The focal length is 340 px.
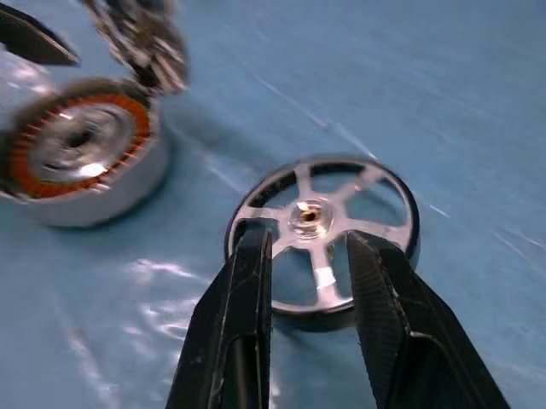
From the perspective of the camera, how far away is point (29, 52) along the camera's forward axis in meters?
0.205

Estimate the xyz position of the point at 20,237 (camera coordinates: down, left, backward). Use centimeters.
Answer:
(1.8, 13.8, -18.4)

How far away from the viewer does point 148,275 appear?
6.34 inches

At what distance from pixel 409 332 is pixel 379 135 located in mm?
154

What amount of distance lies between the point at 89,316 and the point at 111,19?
0.146 meters

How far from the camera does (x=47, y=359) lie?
14.3cm

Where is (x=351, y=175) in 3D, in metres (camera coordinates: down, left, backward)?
(-0.015, -0.042, -0.173)

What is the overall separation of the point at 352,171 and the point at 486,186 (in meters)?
0.067

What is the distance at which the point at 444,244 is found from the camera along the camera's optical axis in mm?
152

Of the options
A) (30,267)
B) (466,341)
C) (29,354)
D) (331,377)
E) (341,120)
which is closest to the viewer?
(466,341)

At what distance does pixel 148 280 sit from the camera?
0.160m

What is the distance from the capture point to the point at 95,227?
0.181 meters

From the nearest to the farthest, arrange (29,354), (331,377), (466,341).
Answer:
1. (466,341)
2. (331,377)
3. (29,354)

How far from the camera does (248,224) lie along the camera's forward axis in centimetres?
14.7

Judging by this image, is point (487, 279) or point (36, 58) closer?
point (487, 279)

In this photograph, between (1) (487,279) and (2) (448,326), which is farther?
(1) (487,279)

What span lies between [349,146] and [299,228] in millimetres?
79

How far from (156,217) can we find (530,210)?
0.185 metres

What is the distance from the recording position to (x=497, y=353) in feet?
0.411

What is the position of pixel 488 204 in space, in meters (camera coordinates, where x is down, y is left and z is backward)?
(0.000, -0.106, -0.162)

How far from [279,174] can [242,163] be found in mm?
40

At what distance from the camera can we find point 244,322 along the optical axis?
6.2cm

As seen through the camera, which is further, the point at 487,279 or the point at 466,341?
the point at 487,279
